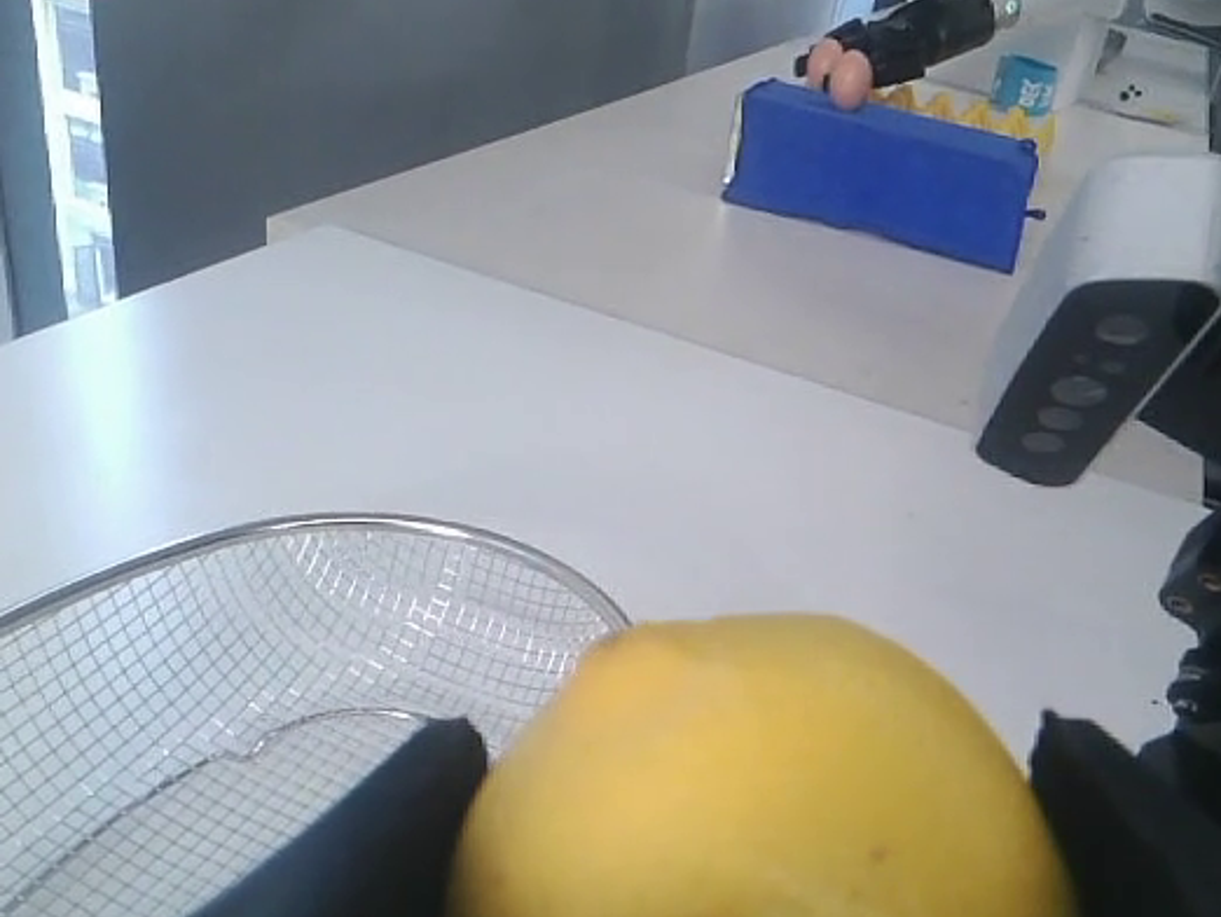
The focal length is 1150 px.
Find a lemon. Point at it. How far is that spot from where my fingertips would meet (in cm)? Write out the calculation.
Where the fingertips would meet: pixel (762, 799), depth ≈ 12.0 cm
Lemon: pixel (761, 864), depth ≈ 8.8 cm
Ahead = object depth - fingertip depth = 8.8 - 12.0 = -3.2 cm
Right of the fingertips ≈ 0.0 cm
Down from the fingertips ≈ -0.4 cm
Total distance = sqrt(ahead^2 + right^2 + down^2) = sqrt((-3.2)^2 + 0.0^2 + (-0.4)^2) = 3.2 cm
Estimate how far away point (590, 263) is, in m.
0.879
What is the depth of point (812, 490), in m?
0.628
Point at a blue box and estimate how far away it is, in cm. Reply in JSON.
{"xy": [885, 178], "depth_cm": 103.3}
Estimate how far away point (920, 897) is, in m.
0.089
